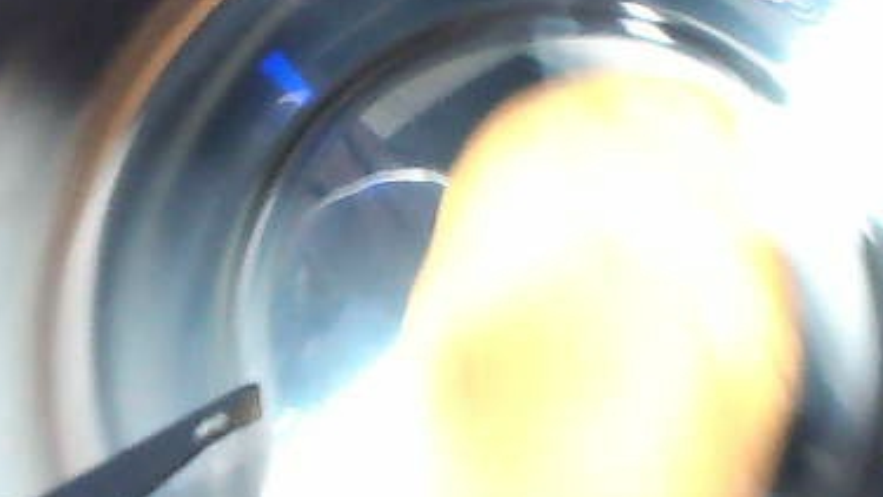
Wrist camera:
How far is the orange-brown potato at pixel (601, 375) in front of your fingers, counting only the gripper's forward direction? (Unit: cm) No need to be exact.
1 cm
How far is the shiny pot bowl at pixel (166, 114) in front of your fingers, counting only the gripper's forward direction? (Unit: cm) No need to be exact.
6 cm
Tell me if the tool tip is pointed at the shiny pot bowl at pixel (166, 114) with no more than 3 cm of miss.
nope
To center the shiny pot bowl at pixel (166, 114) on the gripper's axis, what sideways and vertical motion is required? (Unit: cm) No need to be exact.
left: 7 cm / up: 2 cm
